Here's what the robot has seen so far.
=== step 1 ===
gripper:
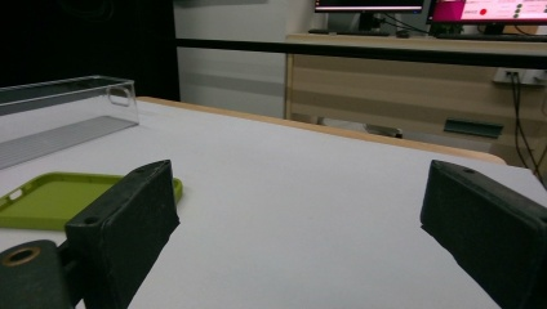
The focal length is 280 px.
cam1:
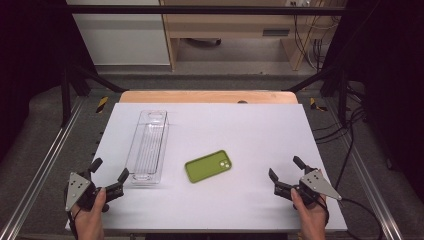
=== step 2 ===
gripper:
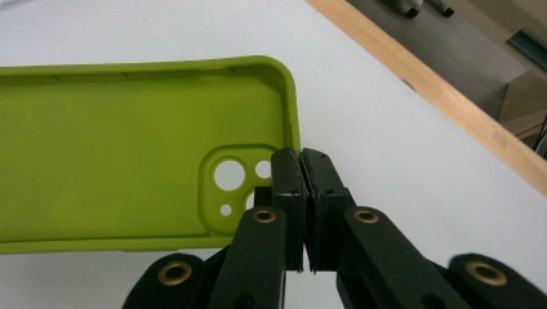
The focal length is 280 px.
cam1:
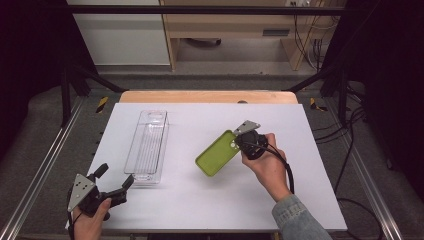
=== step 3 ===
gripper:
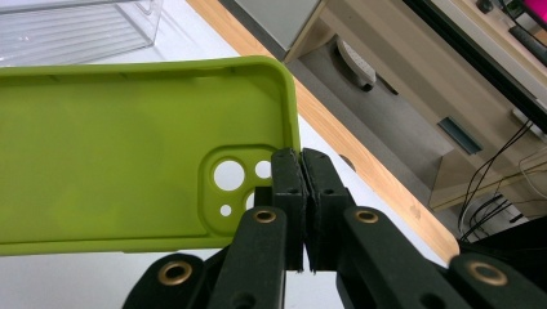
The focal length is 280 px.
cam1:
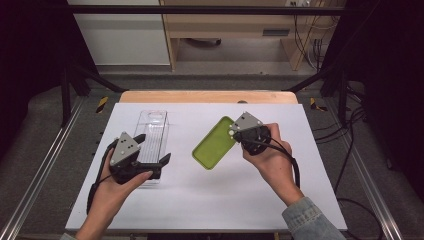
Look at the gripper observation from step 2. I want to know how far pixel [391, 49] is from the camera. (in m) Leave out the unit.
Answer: 0.40
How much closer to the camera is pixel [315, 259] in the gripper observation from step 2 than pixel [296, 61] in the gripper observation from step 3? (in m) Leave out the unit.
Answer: 1.64
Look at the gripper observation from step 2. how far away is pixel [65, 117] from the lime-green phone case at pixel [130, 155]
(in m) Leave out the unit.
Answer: 0.03
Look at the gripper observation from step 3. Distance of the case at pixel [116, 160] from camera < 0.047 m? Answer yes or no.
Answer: no
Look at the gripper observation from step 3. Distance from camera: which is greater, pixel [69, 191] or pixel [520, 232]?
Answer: pixel [520, 232]
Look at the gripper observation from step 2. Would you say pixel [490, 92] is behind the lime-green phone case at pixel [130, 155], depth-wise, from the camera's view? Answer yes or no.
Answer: yes
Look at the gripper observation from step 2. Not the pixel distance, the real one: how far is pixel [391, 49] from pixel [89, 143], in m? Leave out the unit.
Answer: 0.40
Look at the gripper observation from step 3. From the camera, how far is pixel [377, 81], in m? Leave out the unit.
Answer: 2.05
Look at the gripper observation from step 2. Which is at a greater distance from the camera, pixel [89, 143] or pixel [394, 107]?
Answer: pixel [394, 107]
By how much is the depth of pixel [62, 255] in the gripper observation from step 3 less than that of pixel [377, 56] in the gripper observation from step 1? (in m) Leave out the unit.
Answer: 0.82
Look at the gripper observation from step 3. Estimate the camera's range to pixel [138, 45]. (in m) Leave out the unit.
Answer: 0.36
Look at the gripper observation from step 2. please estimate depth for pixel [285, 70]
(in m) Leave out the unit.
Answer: 0.10
